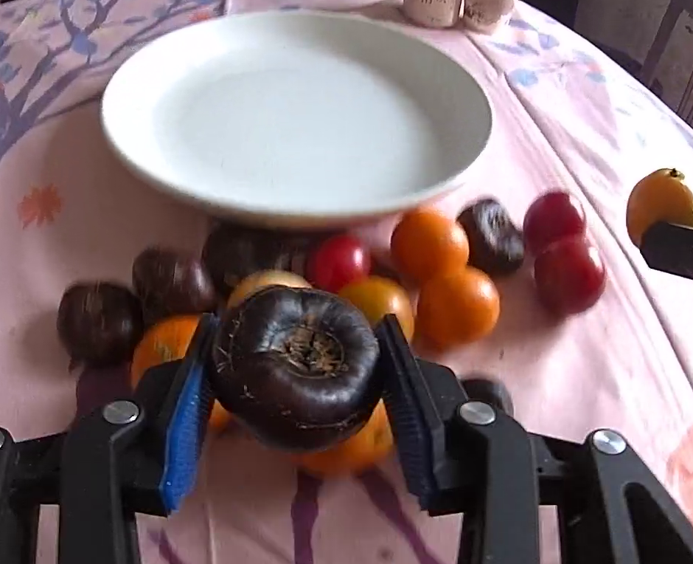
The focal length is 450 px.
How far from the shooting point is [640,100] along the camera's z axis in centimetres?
37.5

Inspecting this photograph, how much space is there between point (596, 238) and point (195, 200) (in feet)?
0.792

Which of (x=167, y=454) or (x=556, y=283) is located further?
(x=556, y=283)

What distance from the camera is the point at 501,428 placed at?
0.257ft

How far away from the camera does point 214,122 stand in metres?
0.278

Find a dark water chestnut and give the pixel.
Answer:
(295, 376)

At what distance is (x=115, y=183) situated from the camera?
0.242m

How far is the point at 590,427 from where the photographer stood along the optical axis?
0.188 metres

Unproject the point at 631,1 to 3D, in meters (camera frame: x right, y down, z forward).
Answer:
(1.022, -0.895, 1.108)

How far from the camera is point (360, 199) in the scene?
0.246 meters

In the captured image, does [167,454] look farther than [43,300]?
No

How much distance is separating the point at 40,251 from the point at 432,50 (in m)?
0.316

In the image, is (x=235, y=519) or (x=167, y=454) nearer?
(x=167, y=454)

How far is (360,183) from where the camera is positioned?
256 millimetres

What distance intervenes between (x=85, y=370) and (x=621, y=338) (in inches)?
10.68

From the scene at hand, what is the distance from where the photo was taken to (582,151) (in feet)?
1.043

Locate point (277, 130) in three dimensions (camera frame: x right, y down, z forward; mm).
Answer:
(-44, -98, 281)

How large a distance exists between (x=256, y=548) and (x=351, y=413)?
0.311ft
